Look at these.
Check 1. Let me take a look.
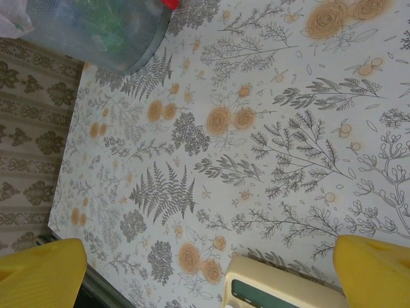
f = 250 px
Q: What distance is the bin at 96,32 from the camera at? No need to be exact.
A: Depth: 0.39 metres.
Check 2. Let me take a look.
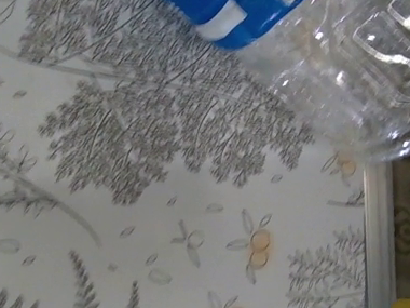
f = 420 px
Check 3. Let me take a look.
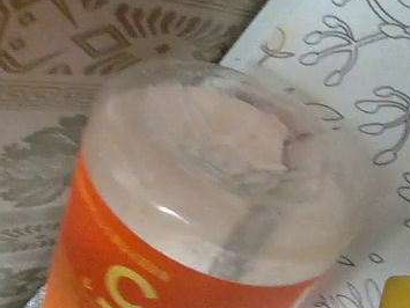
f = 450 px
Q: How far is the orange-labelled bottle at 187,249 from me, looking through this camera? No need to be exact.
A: Somewhere near 0.07 metres.
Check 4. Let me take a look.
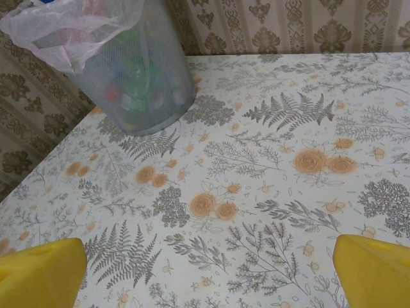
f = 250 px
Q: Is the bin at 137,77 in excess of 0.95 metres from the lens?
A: No
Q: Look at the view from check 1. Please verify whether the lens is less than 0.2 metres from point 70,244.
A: Yes
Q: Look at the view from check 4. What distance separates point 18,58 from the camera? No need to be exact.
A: It's about 0.62 metres away.
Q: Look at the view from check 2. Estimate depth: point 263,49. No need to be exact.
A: Point 263,49 sits about 0.15 metres away.
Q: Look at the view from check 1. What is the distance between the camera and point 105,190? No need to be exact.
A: Approximately 0.51 metres.
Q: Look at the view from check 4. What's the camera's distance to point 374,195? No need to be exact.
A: Depth: 0.30 metres.
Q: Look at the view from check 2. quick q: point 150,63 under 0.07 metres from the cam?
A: No
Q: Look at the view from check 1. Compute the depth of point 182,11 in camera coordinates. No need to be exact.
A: Roughly 0.44 metres.
